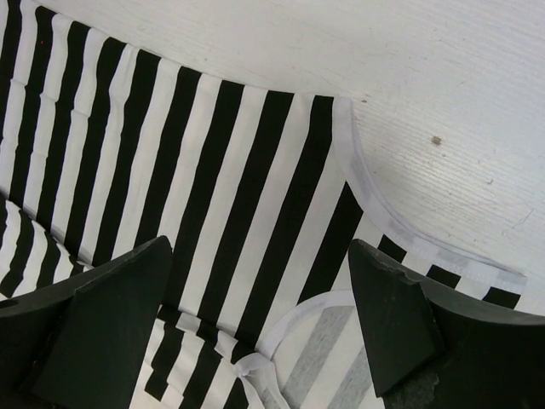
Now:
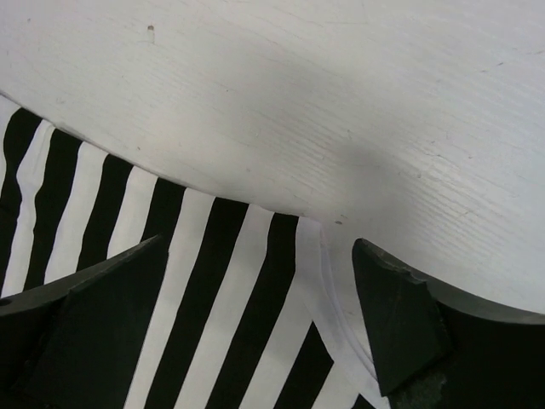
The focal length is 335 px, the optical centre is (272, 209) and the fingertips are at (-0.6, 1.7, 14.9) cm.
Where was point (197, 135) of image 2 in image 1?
[253, 43]
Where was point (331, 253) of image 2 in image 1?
[359, 125]
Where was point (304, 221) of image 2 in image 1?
[338, 100]
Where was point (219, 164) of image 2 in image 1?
[270, 64]
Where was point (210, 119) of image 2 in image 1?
[263, 30]
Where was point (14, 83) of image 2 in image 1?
[102, 18]
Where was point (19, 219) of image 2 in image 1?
[107, 128]
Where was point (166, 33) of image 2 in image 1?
out of view
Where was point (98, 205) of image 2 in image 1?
[173, 107]
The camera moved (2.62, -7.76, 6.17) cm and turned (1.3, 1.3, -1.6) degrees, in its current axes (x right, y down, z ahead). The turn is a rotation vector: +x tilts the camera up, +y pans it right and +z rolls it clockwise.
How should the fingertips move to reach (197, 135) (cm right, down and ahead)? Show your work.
In image 1: (253, 43)
Lens distortion: small
Corrected for the turn = (253, 43) rotated by (-1.3, -1.3, 1.6) degrees = (250, 52)
Parallax in y = 52 - 135 = -83 px
Pixels from centre = 52 - 209 = -157 px
Depth = (focal length * move down - pixels from centre * move ahead) / parallax = (335 * (-7.76) - (-157) * 6.17) / (-83) = (-2599.6 - (-968.69)) / (-83) = -1630.91 / (-83) = 19.6 cm
Right of the camera = (x - centre x) * depth / focal length = (197 - 272) * 19.6 / 335 = -4.4 cm
Down from the camera = (y - centre y) * depth / focal length = (135 - 209) * 19.6 / 335 = -4.3 cm
Offset = (right, down, depth) - fingertips = (-4.4, -4.3, 19.6) - (-0.6, 1.7, 14.9) = (-3.8, -6.0, 4.7) cm
Is that point where the fingertips would close? no
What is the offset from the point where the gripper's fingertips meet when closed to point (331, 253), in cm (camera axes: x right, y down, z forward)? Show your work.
In image 1: (359, 125)
Lens distortion: small
Corrected for the turn = (359, 125) rotated by (-1.3, -1.3, 1.6) degrees = (353, 136)
Parallax in y = 136 - 253 = -117 px
Pixels from centre = 136 - 209 = -73 px
Depth = (focal length * move down - pixels from centre * move ahead) / parallax = (335 * (-7.76) - (-73) * 6.17) / (-117) = (-2599.6 - (-450.41)) / (-117) = -2149.19 / (-117) = 18.4 cm
Right of the camera = (x - centre x) * depth / focal length = (331 - 272) * 18.4 / 335 = 3.2 cm
Down from the camera = (y - centre y) * depth / focal length = (253 - 209) * 18.4 / 335 = 2.4 cm
Offset = (right, down, depth) - fingertips = (3.2, 2.4, 18.4) - (-0.6, 1.7, 14.9) = (3.8, 0.7, 3.5) cm
Is that point where the fingertips would close? no
